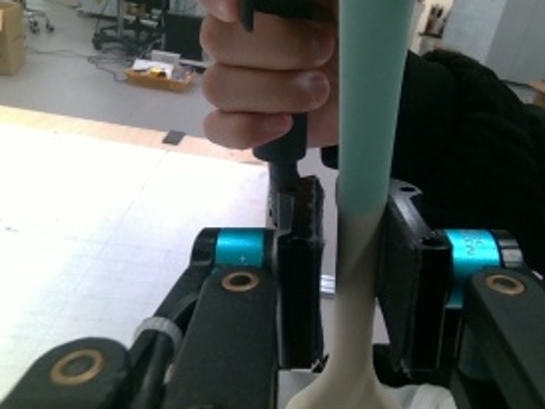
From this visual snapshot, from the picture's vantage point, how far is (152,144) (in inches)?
21.79

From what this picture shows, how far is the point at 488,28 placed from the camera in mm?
4525

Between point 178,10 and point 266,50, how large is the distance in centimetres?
362.2

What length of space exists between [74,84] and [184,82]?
0.645 meters

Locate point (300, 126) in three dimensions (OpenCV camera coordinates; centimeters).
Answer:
(1.2, -3.3, 18.0)

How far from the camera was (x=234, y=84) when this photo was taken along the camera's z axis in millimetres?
158

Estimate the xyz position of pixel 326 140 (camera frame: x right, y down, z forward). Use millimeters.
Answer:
(29, -34, 228)

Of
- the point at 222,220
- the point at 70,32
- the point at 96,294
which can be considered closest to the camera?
the point at 96,294

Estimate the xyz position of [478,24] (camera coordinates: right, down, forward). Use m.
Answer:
(2.292, -2.005, 4.604)

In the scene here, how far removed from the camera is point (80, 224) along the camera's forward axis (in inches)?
14.23

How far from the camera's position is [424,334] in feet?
0.243

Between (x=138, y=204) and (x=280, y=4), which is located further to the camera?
(x=138, y=204)

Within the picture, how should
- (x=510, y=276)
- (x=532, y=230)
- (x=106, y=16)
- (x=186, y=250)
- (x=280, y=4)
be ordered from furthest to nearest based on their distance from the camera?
(x=106, y=16) → (x=186, y=250) → (x=532, y=230) → (x=280, y=4) → (x=510, y=276)

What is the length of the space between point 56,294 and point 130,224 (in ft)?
0.309

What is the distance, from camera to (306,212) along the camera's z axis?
0.269 ft

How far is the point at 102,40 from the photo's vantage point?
3.700 metres

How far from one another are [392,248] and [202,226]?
31.7cm

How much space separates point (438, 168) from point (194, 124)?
7.415 ft

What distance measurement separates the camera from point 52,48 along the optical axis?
331.4 centimetres

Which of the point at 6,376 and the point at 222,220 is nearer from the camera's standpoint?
the point at 6,376

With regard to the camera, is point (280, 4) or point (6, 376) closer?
point (280, 4)

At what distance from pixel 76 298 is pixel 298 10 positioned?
0.756 feet

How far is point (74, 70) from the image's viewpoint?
9.635ft
